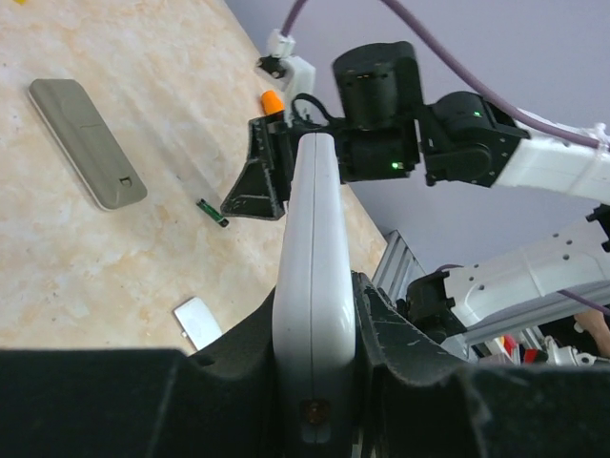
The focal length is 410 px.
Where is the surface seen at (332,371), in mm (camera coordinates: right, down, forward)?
(5, 28, 80)

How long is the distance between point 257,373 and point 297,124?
0.353m

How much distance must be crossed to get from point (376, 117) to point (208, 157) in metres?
0.263

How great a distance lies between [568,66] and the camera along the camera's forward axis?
64.4 cm

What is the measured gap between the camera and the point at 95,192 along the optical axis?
1.246 feet

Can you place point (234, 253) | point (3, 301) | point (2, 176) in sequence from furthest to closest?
1. point (234, 253)
2. point (2, 176)
3. point (3, 301)

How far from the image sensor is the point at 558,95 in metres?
0.667

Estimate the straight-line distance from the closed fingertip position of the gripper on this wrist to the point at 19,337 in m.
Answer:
0.260

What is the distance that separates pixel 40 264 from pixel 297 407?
317mm

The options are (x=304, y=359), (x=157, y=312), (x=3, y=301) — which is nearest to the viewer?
(x=304, y=359)

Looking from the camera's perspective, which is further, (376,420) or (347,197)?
(347,197)

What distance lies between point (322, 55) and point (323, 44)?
2.0cm

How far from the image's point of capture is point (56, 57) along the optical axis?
1.387 ft

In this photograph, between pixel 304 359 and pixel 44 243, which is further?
pixel 44 243

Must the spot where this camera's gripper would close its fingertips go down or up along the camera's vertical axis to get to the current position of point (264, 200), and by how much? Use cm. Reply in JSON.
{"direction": "up", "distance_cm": 4.8}

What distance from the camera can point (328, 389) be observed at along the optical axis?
0.266ft

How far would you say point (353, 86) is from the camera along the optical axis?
1.079ft

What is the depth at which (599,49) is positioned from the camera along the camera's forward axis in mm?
619

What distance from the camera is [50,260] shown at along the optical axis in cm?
33.4

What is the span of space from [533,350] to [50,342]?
1.247 m

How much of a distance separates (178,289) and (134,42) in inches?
12.70

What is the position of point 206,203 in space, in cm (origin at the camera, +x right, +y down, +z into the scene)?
(-11.4, -2.9, 48.5)

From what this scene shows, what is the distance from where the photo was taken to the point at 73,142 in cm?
37.7

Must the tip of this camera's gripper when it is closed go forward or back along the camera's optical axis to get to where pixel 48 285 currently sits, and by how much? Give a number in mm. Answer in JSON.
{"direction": "forward", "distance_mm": 175}

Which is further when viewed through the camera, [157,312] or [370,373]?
[157,312]

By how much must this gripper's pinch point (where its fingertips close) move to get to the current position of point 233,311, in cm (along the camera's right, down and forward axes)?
(-8.4, 7.0, 30.3)

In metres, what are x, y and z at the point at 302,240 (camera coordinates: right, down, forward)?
(0.000, 0.003, 0.103)
